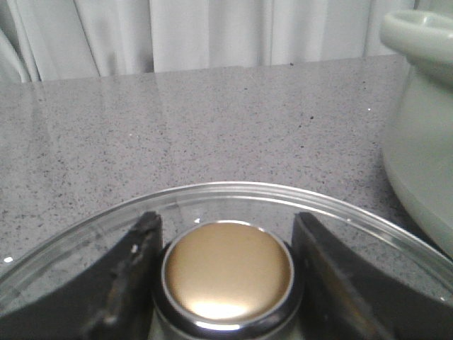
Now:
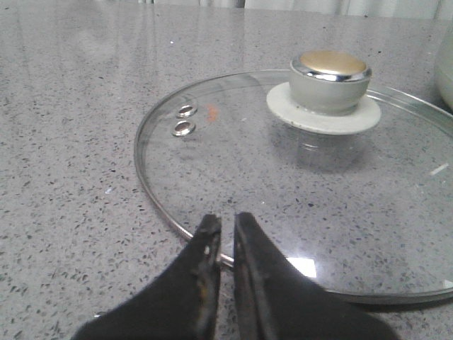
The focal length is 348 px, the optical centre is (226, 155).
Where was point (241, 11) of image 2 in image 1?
[150, 77]
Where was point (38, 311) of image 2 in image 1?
out of view
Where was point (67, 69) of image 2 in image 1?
out of view
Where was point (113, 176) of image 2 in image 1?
out of view
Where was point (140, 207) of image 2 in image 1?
out of view
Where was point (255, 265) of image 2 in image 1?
on the gripper
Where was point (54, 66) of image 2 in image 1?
out of view
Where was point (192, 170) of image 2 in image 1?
out of view
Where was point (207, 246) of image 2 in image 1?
on the gripper
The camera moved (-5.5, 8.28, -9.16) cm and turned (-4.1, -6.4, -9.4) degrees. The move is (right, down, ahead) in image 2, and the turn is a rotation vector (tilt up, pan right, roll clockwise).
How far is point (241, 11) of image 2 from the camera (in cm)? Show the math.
Same point in image 1: (150, 77)
Lens distortion: small
With the camera's turn undone = (150, 77) rotated by (4.1, 6.4, 9.4) degrees = (204, 44)
Parallax in x = 204 - 241 = -37 px
Pixels from centre = 204 - 226 = -22 px
Depth = (focal length * move right - pixels from centre * move ahead) / parallax = (348 * (-5.5) - (-22) * (-9.16)) / (-37) = (-1914 - 201.52) / (-37) = -2115.52 / (-37) = 57.2 cm
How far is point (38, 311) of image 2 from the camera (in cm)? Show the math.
Same point in image 1: out of view, so can't triangulate
Depth by eye ~ 13.9 cm
